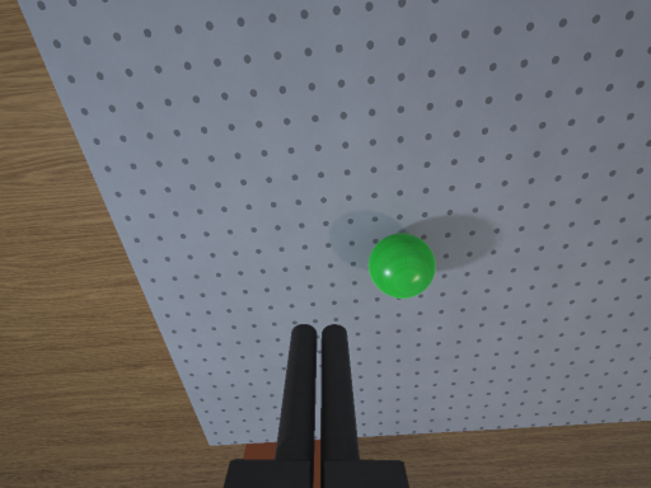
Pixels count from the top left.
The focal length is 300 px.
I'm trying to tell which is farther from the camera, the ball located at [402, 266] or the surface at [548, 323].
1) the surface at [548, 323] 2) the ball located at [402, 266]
1) the surface at [548, 323]
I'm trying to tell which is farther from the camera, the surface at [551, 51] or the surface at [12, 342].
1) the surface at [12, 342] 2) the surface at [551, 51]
1) the surface at [12, 342]
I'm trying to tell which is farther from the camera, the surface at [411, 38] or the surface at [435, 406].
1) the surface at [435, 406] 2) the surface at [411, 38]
1) the surface at [435, 406]
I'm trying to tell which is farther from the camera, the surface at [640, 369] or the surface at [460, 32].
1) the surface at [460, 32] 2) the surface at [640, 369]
2) the surface at [640, 369]
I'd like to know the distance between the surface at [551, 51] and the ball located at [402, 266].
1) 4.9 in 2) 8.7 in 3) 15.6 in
2) 8.7 in
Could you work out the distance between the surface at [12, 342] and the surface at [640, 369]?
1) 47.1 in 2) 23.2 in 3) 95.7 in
3) 95.7 in
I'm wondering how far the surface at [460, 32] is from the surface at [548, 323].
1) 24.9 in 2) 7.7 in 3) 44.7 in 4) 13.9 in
4) 13.9 in
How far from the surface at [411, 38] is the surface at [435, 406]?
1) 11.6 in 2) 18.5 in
2) 18.5 in
